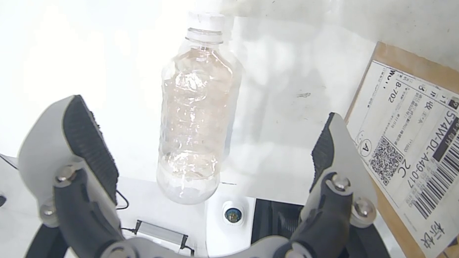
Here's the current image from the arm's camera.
The physical width of the bottle comes out to 0.057 m.
